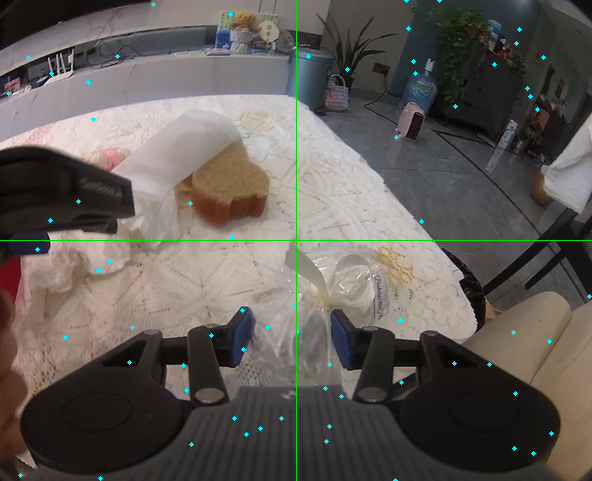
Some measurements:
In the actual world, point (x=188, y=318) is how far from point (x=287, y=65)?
As the crow flies, point (x=188, y=318) to point (x=287, y=65) is 167.7 cm.
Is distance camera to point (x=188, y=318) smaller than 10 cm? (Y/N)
N
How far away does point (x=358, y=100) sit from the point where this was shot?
The camera is separated from point (x=358, y=100) by 191.1 cm.
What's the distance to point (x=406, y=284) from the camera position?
Seen from the camera, point (x=406, y=284) lies at a depth of 23.9 cm.
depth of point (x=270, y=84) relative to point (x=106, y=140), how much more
The depth gap between point (x=106, y=140) and the farther point (x=270, y=84) is 115.0 cm.
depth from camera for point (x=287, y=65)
Point (x=287, y=65) lies at roughly 140.3 cm from the camera.
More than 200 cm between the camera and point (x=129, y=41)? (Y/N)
N
